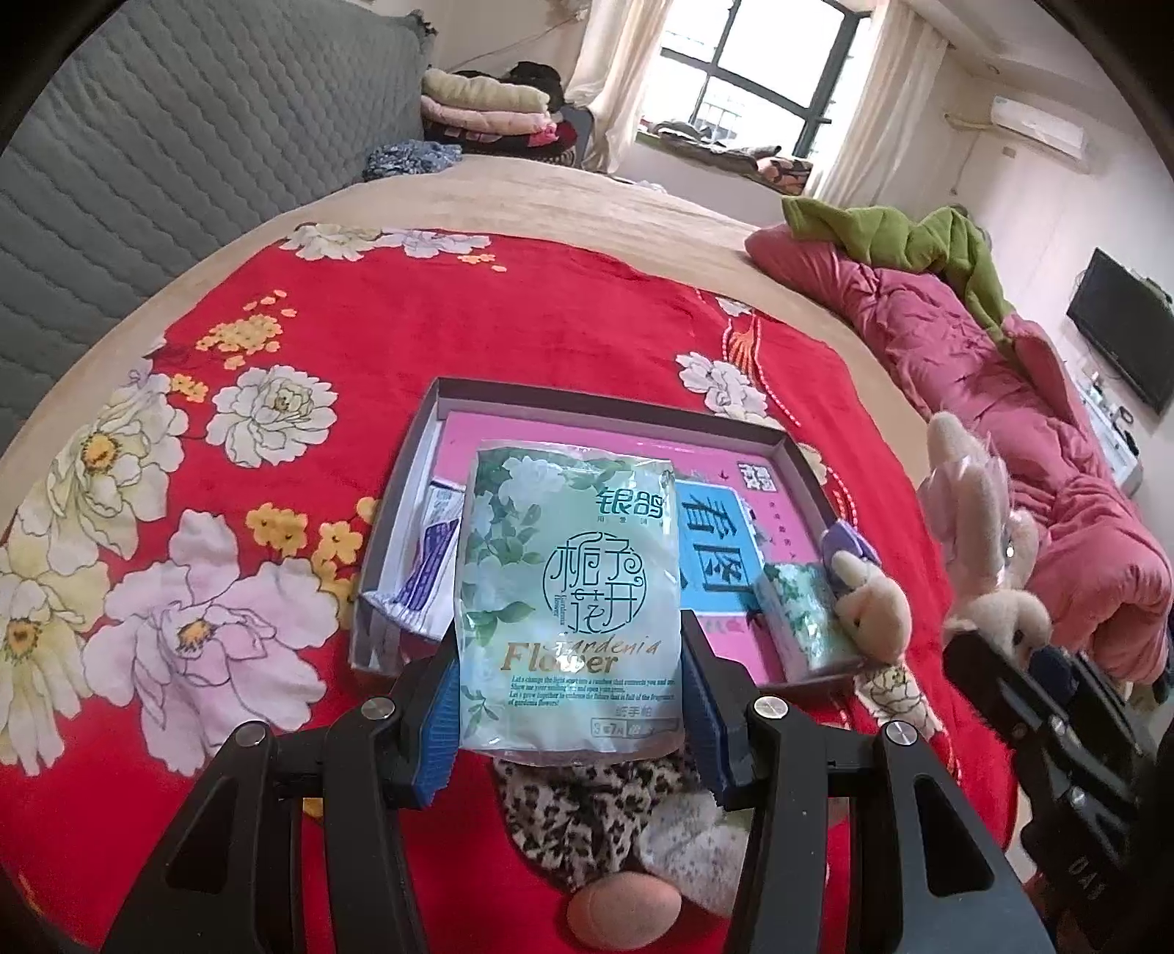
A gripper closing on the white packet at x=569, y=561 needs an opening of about 2in.
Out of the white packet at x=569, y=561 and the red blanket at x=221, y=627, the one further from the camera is the red blanket.
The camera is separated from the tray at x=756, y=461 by 15in.
